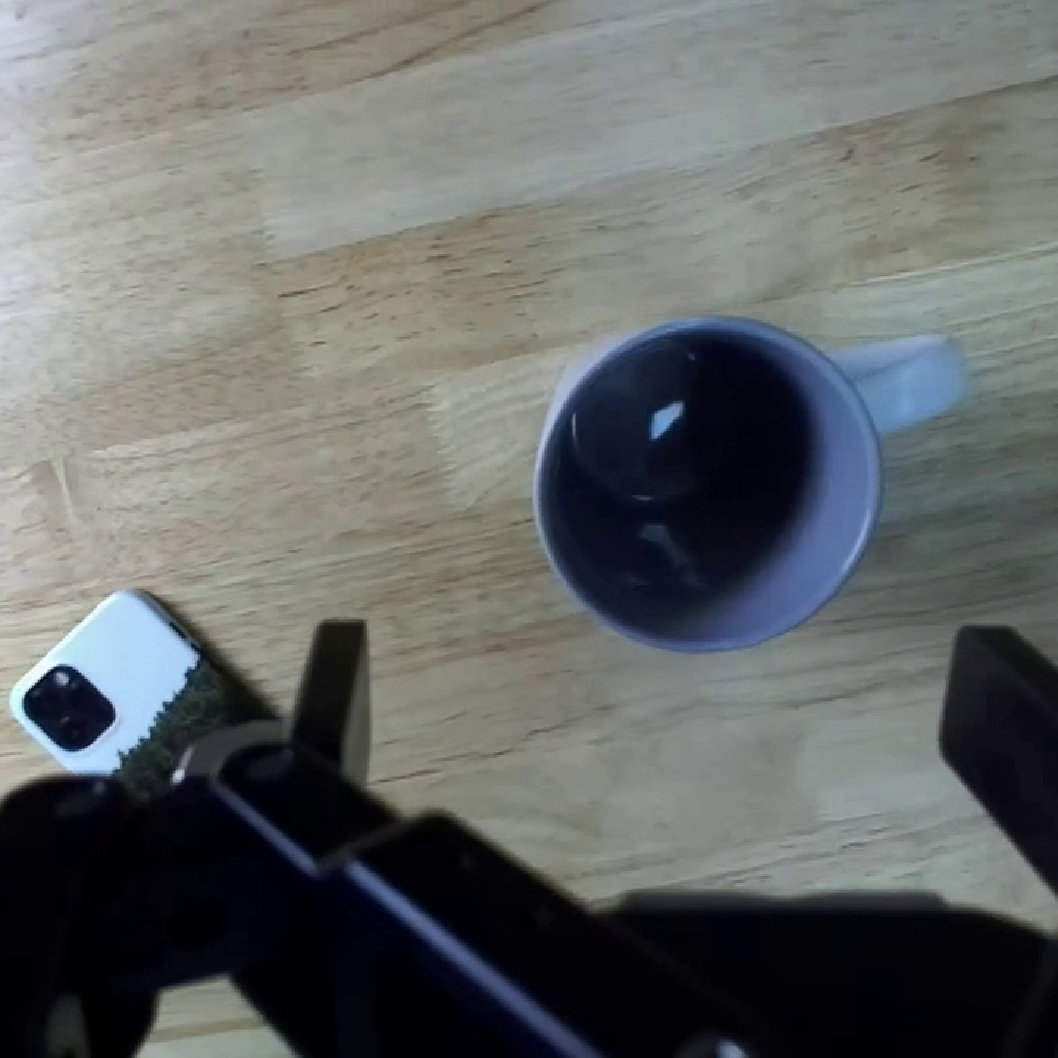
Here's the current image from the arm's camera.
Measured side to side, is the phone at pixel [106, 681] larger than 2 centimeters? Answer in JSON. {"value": true}
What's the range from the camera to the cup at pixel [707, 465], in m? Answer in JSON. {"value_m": 0.380}
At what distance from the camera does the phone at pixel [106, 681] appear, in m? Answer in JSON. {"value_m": 0.415}
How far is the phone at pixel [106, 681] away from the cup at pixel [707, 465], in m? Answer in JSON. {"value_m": 0.240}
